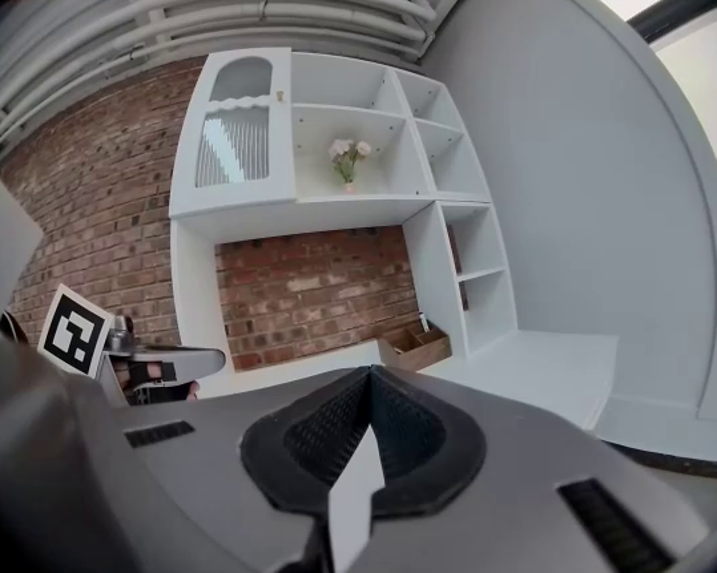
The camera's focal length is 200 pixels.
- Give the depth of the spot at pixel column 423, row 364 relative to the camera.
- ~58.8 cm.
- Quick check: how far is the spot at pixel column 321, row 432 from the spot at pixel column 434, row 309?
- ~66.6 cm.
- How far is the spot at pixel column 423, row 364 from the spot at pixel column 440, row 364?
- ~5.7 cm.
